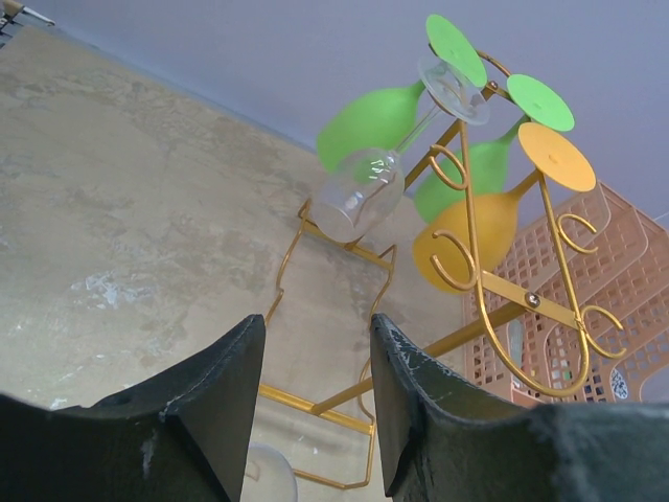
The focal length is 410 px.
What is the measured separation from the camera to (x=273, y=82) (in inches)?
25.41

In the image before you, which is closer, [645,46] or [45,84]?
[45,84]

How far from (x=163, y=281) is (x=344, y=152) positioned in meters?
0.255

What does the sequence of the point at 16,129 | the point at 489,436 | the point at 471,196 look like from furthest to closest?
1. the point at 16,129
2. the point at 471,196
3. the point at 489,436

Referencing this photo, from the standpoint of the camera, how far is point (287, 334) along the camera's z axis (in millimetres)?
517

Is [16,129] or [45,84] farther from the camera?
[45,84]

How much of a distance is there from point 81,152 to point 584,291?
0.717 metres

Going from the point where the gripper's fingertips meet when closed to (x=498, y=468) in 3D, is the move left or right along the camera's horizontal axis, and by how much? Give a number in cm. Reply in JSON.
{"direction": "right", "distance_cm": 2.5}

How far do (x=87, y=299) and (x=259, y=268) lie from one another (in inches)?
7.93

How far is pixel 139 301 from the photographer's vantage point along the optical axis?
44.4cm

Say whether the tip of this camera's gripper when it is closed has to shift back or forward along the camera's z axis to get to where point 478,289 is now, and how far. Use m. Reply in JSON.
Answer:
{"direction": "forward", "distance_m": 0.063}

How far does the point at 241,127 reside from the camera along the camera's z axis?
2.159ft

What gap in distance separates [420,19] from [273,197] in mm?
326

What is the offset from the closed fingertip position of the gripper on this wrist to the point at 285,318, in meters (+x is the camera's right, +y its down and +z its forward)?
(-0.062, 0.058, 0.379)

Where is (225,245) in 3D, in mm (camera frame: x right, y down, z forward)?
(-150, -12, 534)

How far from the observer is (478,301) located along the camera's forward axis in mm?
207

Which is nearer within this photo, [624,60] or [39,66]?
[39,66]

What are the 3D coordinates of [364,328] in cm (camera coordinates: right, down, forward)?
(3.5, 10.6, 58.2)

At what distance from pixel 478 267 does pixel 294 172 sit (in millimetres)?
494

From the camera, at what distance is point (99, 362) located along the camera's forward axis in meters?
0.398

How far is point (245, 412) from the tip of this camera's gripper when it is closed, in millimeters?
44

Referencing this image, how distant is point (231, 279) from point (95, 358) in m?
0.172

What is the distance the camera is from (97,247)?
45.0cm

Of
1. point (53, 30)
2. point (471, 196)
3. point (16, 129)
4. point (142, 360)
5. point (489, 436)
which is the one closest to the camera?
point (489, 436)

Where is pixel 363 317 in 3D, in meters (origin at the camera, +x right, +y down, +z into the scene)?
(0.034, 0.091, 0.591)

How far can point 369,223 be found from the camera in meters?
0.395

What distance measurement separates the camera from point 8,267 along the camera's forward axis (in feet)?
1.305
